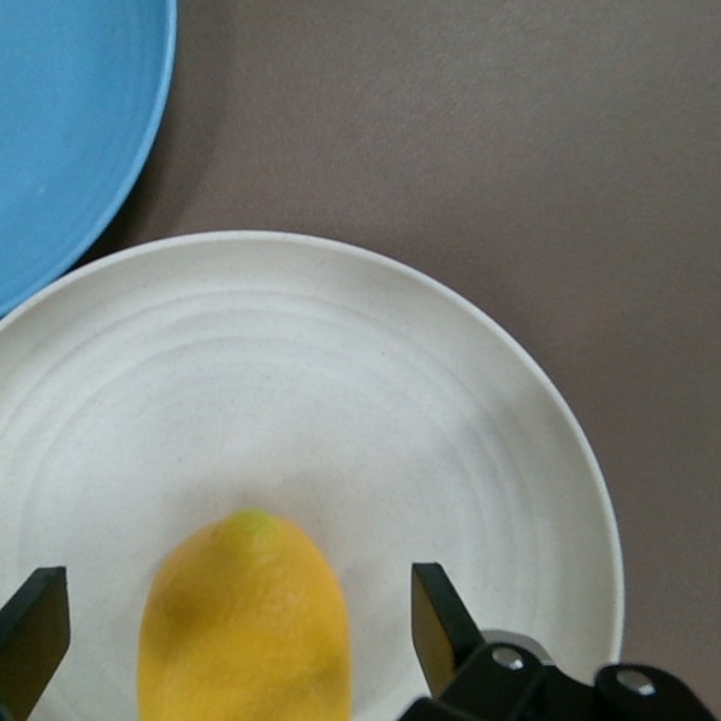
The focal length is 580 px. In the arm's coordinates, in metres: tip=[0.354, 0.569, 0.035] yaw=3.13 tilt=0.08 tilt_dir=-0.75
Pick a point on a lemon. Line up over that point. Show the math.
Lemon: at (247, 618)
Where the gripper would land: (240, 574)
Error right in the picture ≈ 0.004 m
Error up in the picture ≈ -0.004 m
Picture right, in the arm's axes = (cos(yaw), sin(yaw)) = (cos(3.13), sin(3.13)) = (-1.000, 0.012)
Picture up, in the arm's axes = (-sin(yaw), cos(yaw)) = (-0.012, -1.000)
Move = error right · picture right + error up · picture up = 0.004 · (-1.000, 0.012) + (-0.004) · (-0.012, -1.000) = (-0.004, 0.004) m
Target = tip + move = (0.354, 0.569) + (-0.004, 0.004) = (0.350, 0.573) m
Distance to move = √((-0.004)² + 0.004²) = 0.006 m
Already lined up (within 0.02 m)? 0.006 < 0.02, so yes
